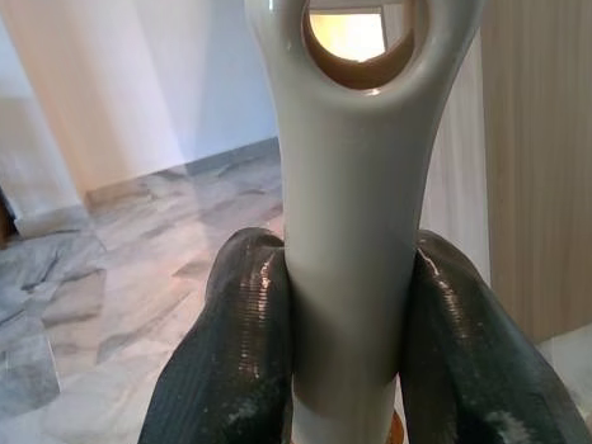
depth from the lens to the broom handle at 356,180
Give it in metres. 0.068 meters
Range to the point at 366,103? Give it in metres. 0.063 meters
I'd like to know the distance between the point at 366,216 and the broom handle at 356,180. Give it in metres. 0.005 meters
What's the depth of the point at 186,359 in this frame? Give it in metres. 0.065 meters
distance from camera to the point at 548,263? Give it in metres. 1.025 meters
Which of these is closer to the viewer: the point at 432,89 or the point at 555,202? the point at 432,89
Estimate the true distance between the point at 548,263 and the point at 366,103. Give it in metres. 1.088 meters
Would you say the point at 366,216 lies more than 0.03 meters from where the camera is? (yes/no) yes
